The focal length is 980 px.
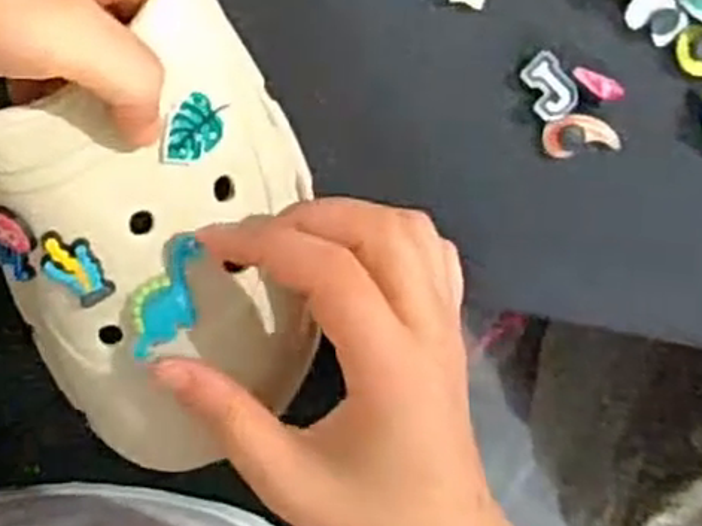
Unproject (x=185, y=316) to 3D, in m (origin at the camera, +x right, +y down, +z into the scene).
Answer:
(-0.055, 0.018, 0.321)

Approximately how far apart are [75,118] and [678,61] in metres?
0.284

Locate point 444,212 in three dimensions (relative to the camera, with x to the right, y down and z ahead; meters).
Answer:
(0.040, -0.022, 0.459)

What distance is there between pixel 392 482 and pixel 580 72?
0.689ft

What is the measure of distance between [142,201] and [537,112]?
0.199 metres

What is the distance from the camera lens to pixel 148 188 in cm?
30.6

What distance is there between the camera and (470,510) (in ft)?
1.090

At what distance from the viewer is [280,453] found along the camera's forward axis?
31.0 cm

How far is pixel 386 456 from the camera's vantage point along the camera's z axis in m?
0.312

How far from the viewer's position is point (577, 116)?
0.440 metres

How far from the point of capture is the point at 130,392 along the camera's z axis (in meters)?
0.322

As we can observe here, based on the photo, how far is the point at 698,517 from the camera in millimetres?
622

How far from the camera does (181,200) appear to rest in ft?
1.031

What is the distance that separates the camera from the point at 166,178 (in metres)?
0.309

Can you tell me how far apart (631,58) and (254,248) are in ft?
0.761

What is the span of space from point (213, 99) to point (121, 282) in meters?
0.066

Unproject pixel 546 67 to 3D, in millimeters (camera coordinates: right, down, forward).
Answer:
(78, -81, 434)
